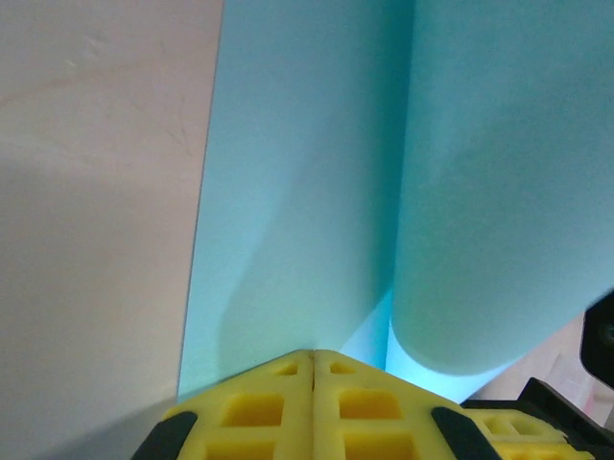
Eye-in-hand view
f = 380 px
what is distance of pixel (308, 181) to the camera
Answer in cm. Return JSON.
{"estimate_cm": 7.3}
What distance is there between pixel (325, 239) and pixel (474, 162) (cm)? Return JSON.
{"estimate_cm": 3.4}
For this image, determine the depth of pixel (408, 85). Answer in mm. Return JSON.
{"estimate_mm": 83}
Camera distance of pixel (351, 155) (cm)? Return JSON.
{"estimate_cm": 7.9}
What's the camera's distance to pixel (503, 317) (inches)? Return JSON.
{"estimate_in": 3.2}
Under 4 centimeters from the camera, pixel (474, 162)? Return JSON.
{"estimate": false}
